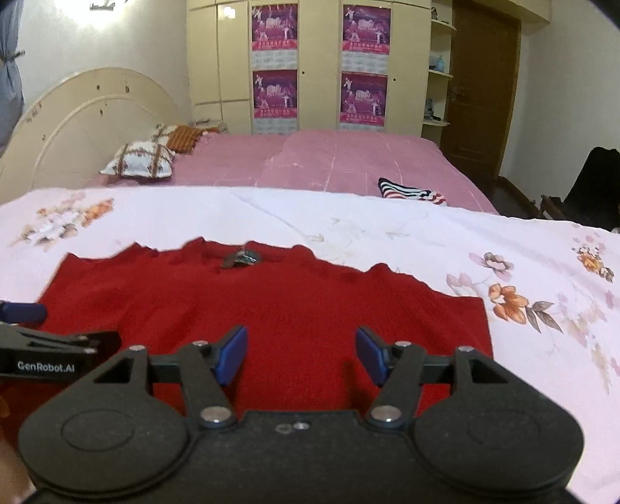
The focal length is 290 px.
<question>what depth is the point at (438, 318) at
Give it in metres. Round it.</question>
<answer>0.2 m</answer>
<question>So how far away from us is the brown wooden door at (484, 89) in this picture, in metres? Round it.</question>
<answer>2.1 m</answer>
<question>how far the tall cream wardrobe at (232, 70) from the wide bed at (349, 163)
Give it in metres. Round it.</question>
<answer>1.7 m</answer>
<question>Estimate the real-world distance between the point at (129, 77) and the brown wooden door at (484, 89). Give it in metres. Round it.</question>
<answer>3.1 m</answer>
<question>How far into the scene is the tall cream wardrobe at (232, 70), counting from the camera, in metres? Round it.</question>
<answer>2.0 m</answer>
